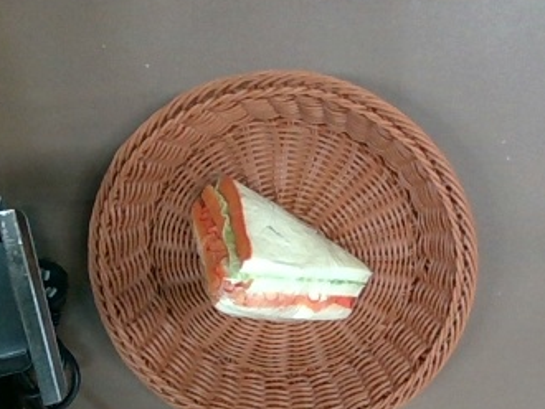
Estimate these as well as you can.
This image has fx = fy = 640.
Which would hide a larger part of the camera image when carried close to the lens, the sandwich or the woven basket at column 308, row 139?
=> the woven basket
If the woven basket at column 308, row 139 rested centered on top of the sandwich, would it hide the sandwich from a camera looking straight down?
=> yes
